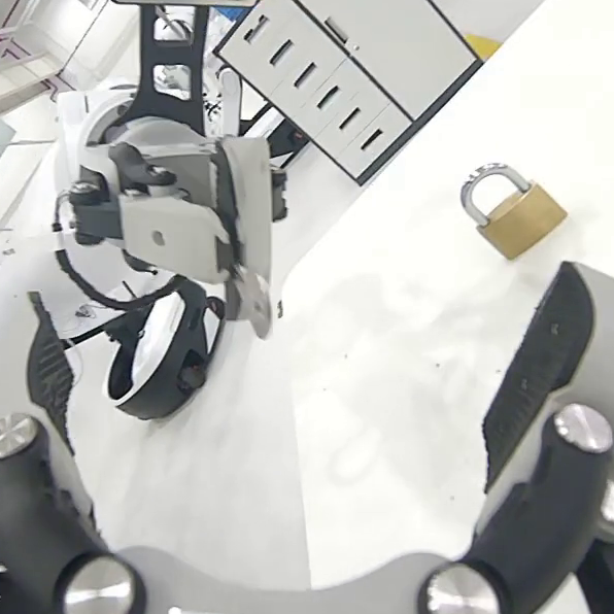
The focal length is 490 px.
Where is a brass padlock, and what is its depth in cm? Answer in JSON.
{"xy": [517, 219], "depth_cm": 29.5}
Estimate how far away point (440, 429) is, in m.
0.279
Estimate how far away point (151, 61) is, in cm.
25.0
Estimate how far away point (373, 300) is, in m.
0.413
